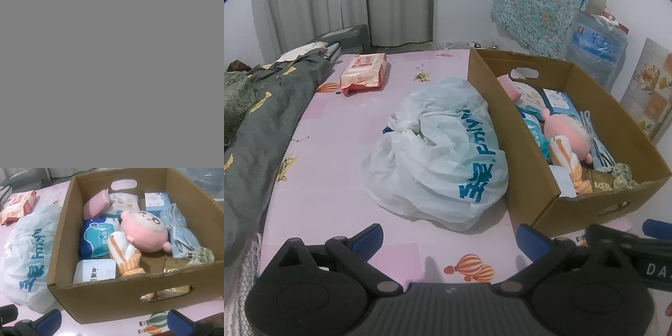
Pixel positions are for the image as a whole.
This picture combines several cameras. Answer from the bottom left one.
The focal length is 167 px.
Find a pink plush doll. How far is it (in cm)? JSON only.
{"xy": [144, 232], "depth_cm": 28.2}
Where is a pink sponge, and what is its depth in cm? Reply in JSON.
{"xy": [95, 205], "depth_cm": 39.3}
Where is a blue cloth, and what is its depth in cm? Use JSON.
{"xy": [180, 232], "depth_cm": 29.6}
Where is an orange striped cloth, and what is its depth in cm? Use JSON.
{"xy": [126, 256], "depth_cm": 25.9}
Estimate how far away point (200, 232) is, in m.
0.308
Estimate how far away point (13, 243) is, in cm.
27.1
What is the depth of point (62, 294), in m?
0.180
